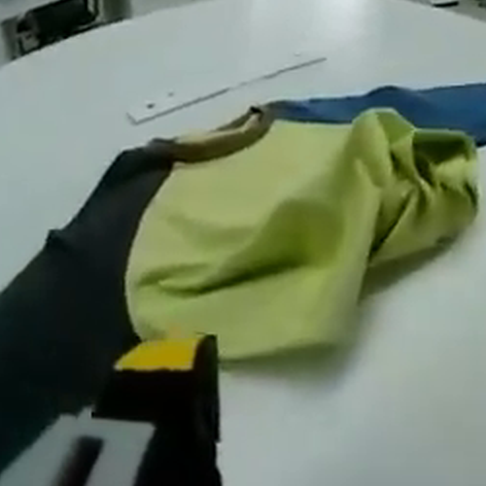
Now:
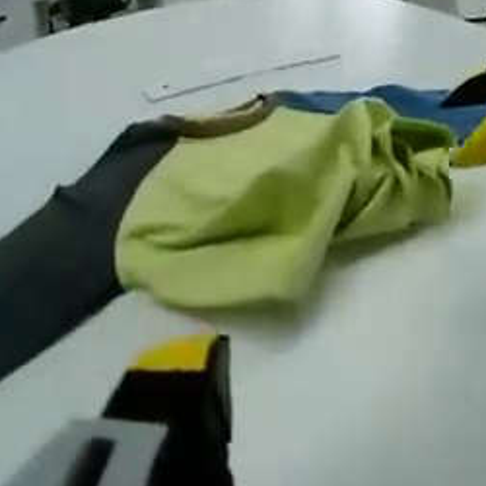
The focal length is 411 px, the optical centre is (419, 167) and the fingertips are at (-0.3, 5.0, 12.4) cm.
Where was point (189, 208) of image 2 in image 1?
[202, 245]
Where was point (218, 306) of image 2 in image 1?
[252, 354]
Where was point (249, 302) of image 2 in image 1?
[286, 346]
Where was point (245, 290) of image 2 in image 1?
[280, 334]
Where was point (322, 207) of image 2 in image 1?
[350, 233]
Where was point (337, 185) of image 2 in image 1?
[363, 209]
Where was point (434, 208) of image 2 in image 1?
[460, 223]
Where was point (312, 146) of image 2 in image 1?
[328, 168]
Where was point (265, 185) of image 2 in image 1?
[284, 215]
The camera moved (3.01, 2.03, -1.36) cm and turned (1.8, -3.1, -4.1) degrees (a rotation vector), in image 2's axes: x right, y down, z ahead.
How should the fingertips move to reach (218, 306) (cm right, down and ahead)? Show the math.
Match in image 1: (252, 354)
Lens distortion: too large to triangulate
Estimated depth ≈ 20.6 cm
Right of the camera ≈ -11.6 cm
Down from the camera ≈ 8.0 cm
Offset = (right, down, depth) - fingertips = (-11.6, 8.0, 20.6) - (-0.3, 5.0, 12.4) = (-11.3, 3.0, 8.2) cm
Between the fingers? no
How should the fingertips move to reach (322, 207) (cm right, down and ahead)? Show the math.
Match in image 1: (350, 233)
Lens distortion: small
Without the rotation = (350, 233) rotated by (-1.8, 3.1, 4.1) degrees = (367, 241)
Parallax in x = 367 - 322 = 45 px
Pixels from centre = 367 - 419 = -52 px
Depth = (focal length × move right - pixels from centre × move ahead) / parallax = (411 × 3.01 - (-52) × (-1.36)) / 45 = (1237.11 - 70.72) / 45 = 1166.39 / 45 = 25.9 cm
Right of the camera ≈ -6.3 cm
Down from the camera ≈ 2.6 cm
Offset = (right, down, depth) - fingertips = (-6.3, 2.6, 25.9) - (-0.3, 5.0, 12.4) = (-6.0, -2.4, 13.5) cm
Between the fingers? no
